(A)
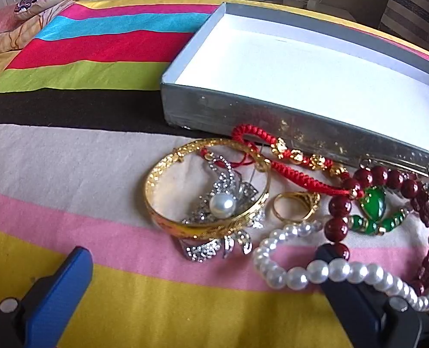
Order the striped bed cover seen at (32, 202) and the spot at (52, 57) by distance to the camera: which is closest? The striped bed cover seen at (32, 202)
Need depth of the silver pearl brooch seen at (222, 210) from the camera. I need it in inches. ~4.5 in
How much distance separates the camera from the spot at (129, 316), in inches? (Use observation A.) ~3.8 in
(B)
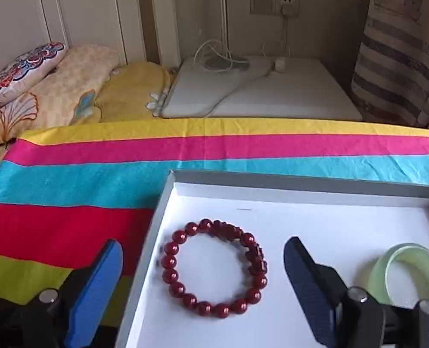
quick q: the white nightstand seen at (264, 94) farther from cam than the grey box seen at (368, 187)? Yep
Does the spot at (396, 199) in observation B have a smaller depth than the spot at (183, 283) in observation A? Nope
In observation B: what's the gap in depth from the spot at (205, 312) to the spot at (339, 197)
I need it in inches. ~2.5 in
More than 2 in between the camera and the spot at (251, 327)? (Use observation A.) Yep
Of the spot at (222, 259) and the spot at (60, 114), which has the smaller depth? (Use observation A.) The spot at (222, 259)
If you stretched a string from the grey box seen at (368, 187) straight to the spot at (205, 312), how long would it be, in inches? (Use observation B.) ~6.9 in
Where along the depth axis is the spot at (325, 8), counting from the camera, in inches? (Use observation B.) ~29.8 in
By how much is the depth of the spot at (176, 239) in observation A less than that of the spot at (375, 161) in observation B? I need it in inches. 6.0 in
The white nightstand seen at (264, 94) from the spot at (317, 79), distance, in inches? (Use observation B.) ~8.7 in
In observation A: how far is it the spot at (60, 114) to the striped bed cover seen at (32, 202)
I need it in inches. ~3.0 in
